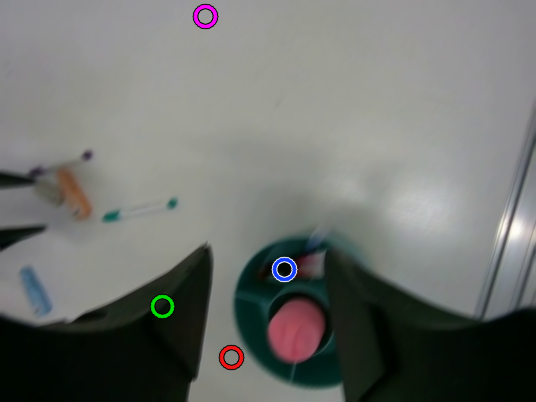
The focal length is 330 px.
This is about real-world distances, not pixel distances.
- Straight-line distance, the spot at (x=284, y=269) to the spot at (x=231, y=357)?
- 188 millimetres.
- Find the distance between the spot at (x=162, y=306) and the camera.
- 81 millimetres.
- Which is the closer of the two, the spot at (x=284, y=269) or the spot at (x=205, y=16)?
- The spot at (x=284, y=269).
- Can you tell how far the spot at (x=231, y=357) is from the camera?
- 443 millimetres.
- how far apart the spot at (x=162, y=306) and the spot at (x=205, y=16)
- 450 millimetres.
